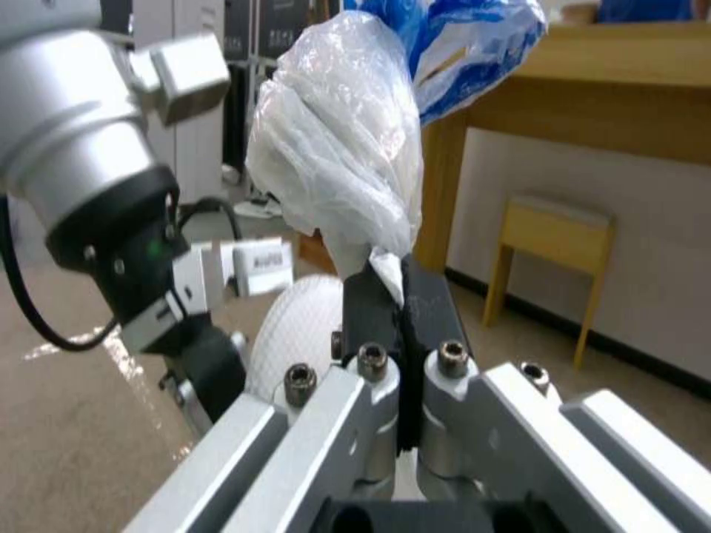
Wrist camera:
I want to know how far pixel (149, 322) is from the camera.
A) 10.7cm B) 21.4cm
B)
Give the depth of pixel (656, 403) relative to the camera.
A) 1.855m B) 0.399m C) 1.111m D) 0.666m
C)
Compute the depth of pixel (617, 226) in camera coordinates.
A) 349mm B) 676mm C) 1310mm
C)
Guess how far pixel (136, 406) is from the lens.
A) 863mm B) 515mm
A)
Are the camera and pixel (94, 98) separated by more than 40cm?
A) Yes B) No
B)
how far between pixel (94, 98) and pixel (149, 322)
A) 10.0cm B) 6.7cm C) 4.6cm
A)
